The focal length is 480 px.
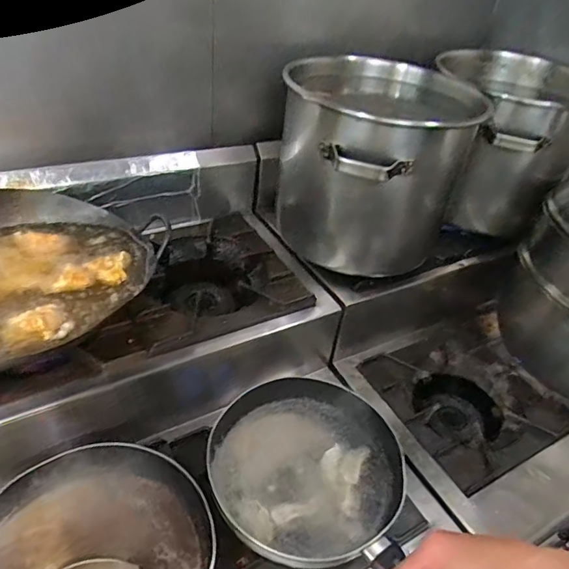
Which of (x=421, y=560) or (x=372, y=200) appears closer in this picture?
(x=421, y=560)

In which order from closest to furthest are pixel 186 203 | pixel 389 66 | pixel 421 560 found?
pixel 421 560 < pixel 389 66 < pixel 186 203

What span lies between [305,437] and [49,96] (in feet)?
2.408

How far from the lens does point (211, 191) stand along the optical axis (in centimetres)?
107.0

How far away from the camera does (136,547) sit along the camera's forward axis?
0.603 meters

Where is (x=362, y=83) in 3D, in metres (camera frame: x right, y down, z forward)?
(0.140, -0.362, 0.862)

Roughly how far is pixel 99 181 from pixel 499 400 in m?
0.866

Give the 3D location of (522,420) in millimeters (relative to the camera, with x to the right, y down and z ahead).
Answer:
(441, 252, 887)

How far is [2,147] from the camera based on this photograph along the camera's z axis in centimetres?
81.9

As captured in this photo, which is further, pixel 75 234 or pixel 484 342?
pixel 484 342

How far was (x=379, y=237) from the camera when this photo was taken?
93.4 cm

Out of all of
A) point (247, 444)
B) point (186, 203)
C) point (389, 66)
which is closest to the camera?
point (247, 444)

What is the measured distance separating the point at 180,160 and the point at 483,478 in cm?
77.0

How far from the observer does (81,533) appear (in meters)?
0.592

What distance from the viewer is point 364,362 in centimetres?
94.9

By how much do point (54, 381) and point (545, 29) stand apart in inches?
41.86

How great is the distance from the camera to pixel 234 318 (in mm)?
786

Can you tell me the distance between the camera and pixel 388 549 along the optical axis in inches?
23.37

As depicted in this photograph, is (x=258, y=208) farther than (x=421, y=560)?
Yes

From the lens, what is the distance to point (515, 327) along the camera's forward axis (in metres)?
0.969

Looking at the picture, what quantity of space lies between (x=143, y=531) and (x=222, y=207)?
2.150ft

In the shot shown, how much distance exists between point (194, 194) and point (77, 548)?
61.7 cm

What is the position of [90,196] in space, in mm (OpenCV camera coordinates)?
(-340, -154, 837)
